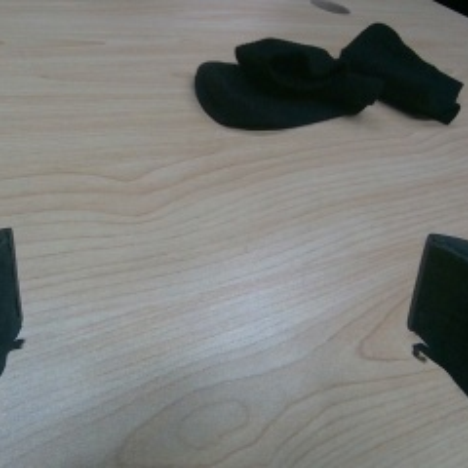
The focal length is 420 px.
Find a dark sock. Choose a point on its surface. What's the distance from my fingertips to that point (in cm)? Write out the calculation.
Where the fingertips would meet: pixel (211, 262), depth ≈ 11.4 cm
Dark sock: pixel (420, 92), depth ≈ 31.8 cm
Forward = object depth - fingertip depth = 31.8 - 11.4 = 20.4 cm
Right of the fingertips ≈ 17.5 cm
Down from the fingertips ≈ -11.5 cm
Straight-line distance = sqrt(forward^2 + right^2 + down^2) = sqrt(20.4^2 + 17.5^2 + (-11.5)^2) = 29.2 cm
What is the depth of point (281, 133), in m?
0.27
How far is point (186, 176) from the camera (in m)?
0.22
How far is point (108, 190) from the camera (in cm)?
20.3
